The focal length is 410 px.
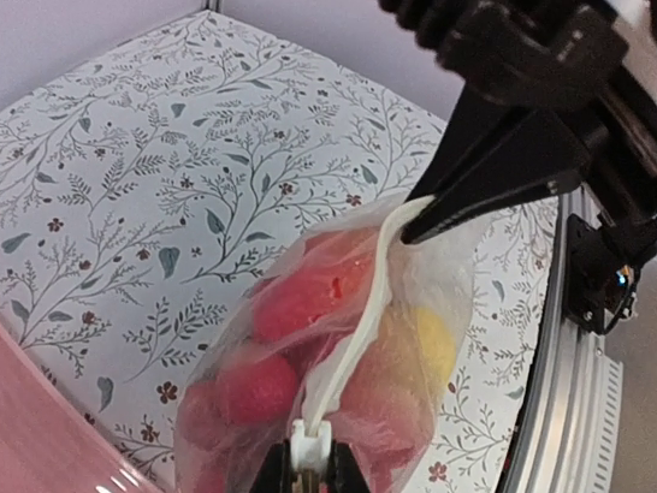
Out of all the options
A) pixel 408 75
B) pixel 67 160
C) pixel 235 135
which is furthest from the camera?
pixel 408 75

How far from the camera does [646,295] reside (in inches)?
20.08

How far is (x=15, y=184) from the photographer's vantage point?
34.6 centimetres

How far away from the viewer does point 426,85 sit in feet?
2.074

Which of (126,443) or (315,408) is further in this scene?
(126,443)

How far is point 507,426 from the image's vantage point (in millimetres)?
335

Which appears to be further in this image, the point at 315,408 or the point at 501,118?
the point at 501,118

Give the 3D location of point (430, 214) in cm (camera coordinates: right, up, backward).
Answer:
(3.7, 1.2, -14.8)

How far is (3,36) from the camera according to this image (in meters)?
0.354

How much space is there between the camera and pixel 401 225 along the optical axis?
5.94 inches

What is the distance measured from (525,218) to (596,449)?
1.024ft

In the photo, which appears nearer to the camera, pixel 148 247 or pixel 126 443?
pixel 126 443

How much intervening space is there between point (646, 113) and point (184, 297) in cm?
33.3

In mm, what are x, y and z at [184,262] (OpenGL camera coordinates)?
(-128, -14, -351)

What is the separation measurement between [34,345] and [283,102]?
41.8 centimetres

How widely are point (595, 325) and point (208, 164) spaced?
1.624 feet

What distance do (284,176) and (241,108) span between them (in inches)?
5.11

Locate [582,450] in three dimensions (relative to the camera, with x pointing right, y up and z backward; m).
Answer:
(0.267, -0.209, -0.335)

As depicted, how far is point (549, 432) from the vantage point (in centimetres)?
34.0

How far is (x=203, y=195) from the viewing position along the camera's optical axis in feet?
1.316

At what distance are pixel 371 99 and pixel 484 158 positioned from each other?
49.8cm

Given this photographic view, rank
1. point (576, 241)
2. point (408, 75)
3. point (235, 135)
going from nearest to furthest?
point (235, 135) → point (576, 241) → point (408, 75)

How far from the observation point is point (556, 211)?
1.825ft
